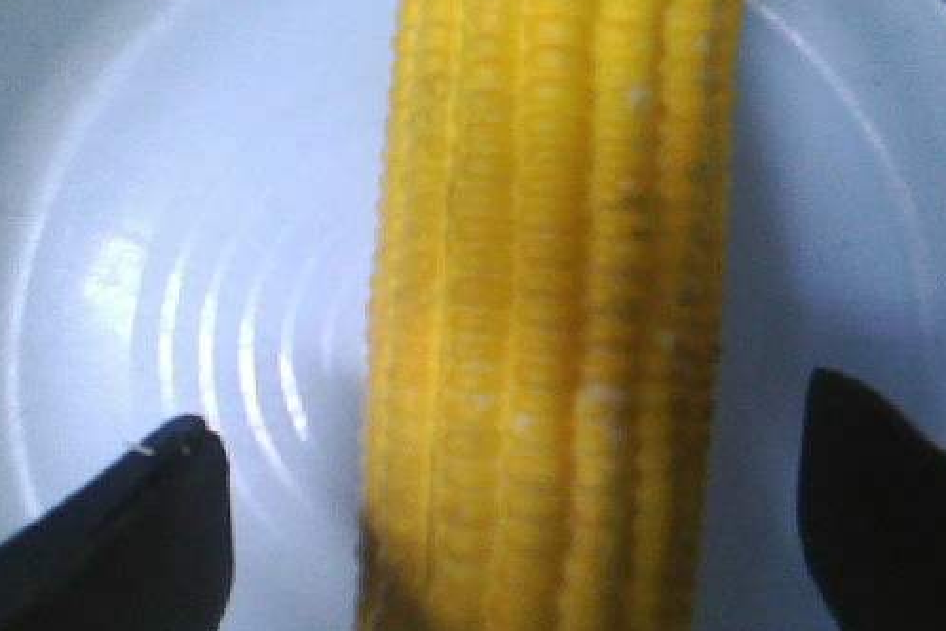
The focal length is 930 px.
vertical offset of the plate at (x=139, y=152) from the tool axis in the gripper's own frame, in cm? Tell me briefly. Estimate: 2.5 centimetres up.
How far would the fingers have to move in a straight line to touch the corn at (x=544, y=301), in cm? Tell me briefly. About 2.4 centimetres from the corn at (x=544, y=301).
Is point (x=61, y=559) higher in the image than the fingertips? No.
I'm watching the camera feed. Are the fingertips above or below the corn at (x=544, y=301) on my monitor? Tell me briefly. In the photo, the fingertips are below the corn at (x=544, y=301).
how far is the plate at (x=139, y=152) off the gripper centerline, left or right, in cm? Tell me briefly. Probably 6.5 centimetres to the left.
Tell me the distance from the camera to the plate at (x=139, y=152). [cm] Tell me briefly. It's about 16.0 centimetres away.
